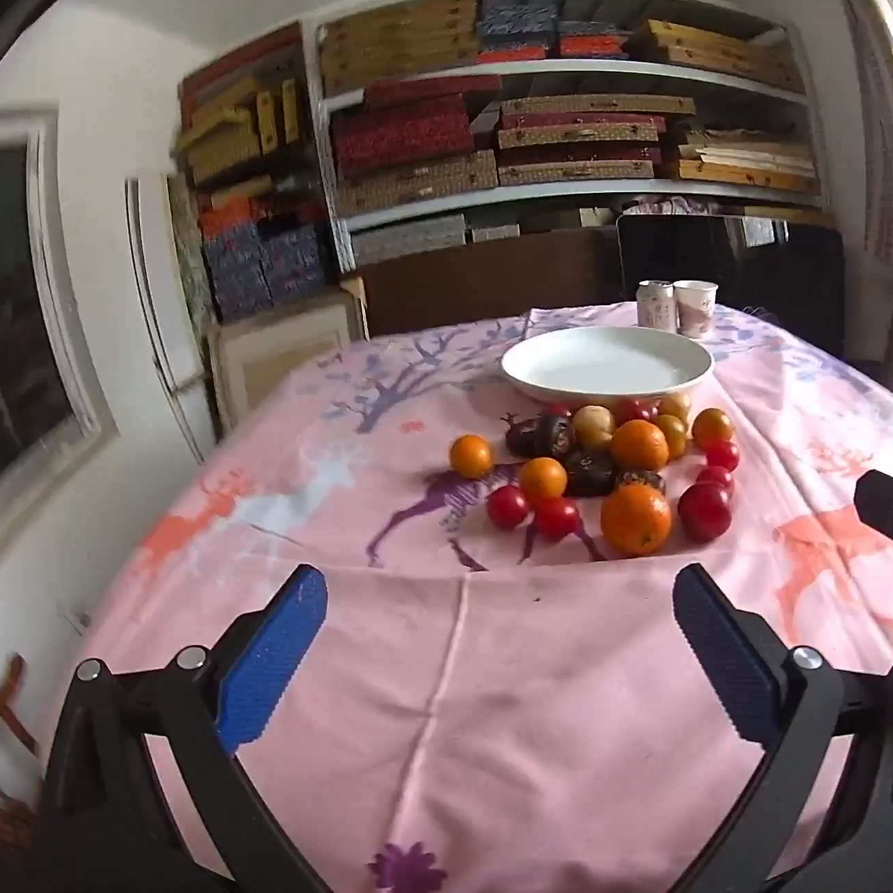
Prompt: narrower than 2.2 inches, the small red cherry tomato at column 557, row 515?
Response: Yes.

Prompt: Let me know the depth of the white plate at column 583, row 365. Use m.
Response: About 0.547 meters.

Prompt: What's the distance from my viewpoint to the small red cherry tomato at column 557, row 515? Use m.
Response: About 0.281 meters.

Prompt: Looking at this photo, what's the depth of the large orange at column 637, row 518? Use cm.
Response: About 24.5 centimeters.

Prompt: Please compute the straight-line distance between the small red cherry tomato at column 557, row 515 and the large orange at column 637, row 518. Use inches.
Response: About 2.3 inches.

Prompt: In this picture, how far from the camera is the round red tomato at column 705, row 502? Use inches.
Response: About 9.9 inches.

